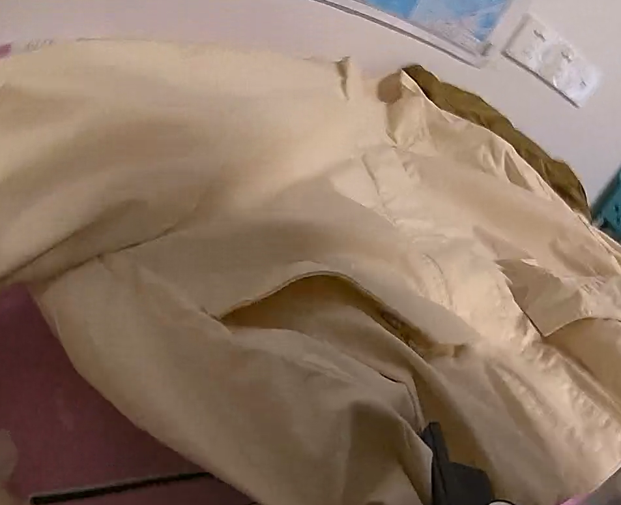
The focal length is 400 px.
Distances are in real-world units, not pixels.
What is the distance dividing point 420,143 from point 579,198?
0.966ft

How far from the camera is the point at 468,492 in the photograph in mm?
72

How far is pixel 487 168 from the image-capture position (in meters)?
0.461

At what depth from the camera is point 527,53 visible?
21.36 inches

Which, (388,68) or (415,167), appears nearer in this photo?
(415,167)

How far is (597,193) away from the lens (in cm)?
86.3

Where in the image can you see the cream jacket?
(246, 201)

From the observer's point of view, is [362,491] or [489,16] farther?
[489,16]

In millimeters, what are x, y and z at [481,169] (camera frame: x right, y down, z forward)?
(203, -107, 455)

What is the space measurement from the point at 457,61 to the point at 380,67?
125 mm

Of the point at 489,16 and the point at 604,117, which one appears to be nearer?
the point at 489,16

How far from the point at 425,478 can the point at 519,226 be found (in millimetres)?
373

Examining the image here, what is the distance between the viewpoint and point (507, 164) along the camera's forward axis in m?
0.466

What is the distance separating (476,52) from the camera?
0.535 m

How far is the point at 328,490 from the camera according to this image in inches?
3.04

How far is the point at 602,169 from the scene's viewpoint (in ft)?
2.614

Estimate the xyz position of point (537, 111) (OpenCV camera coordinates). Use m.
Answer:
(0.404, -0.285, 0.639)

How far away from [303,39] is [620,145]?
787mm
